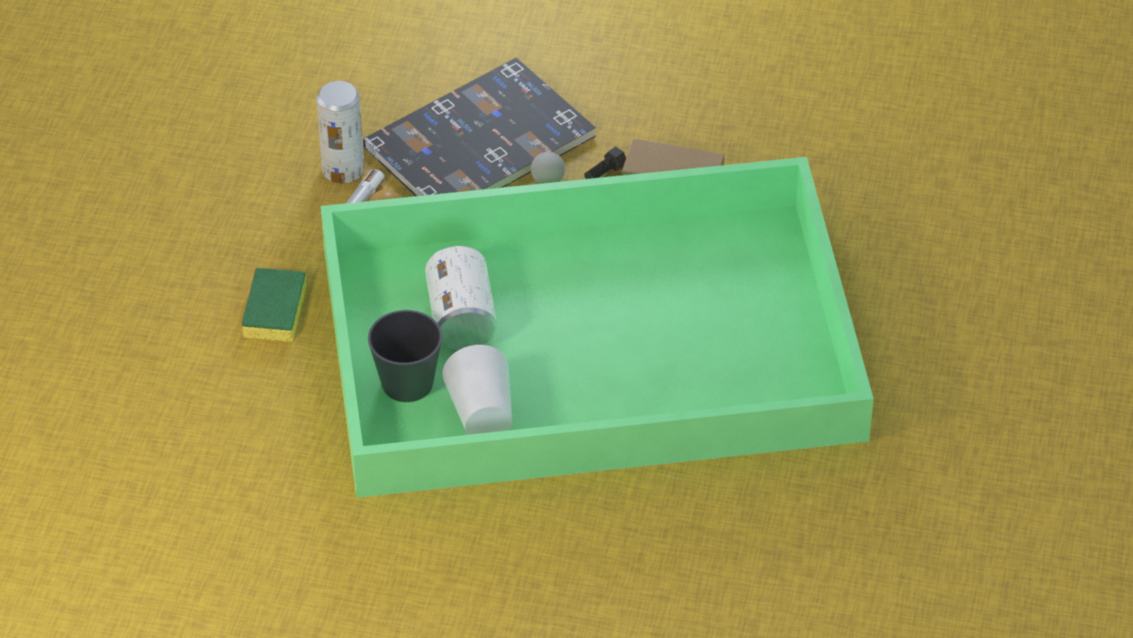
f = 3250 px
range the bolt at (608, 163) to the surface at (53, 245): 0.70m
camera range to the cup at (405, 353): 3.85m
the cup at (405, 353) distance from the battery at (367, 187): 0.29m
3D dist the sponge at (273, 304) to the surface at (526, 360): 0.31m
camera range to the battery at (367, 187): 4.04m
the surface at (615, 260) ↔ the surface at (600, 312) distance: 0.09m
